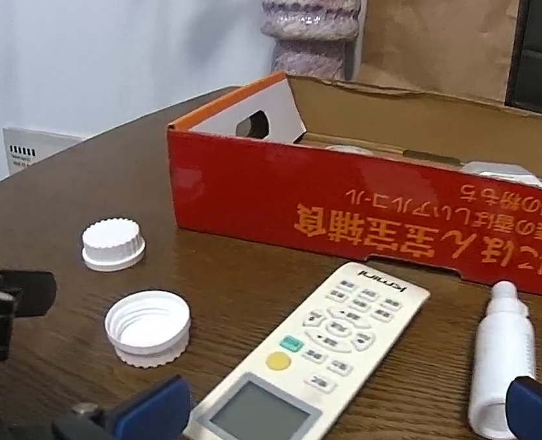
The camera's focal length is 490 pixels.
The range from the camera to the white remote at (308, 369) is 0.192 m.
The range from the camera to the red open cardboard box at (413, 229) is 0.275 m.
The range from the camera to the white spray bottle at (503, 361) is 0.179 m.
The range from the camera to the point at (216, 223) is 0.323 m.
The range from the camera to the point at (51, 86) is 1.046 m.
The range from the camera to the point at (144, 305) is 0.232 m.
